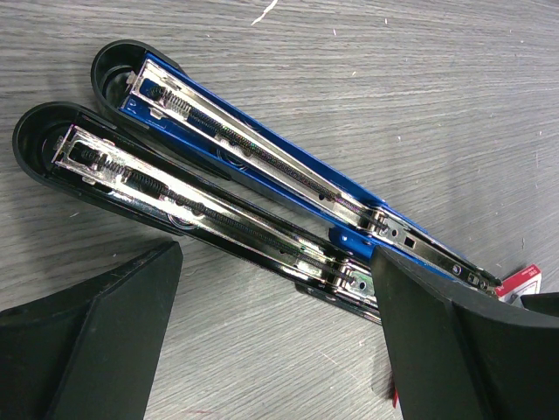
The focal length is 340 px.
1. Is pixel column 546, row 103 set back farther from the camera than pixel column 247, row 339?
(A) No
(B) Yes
B
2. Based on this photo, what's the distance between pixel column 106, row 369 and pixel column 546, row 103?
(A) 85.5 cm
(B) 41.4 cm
B
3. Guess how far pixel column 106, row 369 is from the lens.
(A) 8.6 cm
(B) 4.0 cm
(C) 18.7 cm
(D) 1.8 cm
A
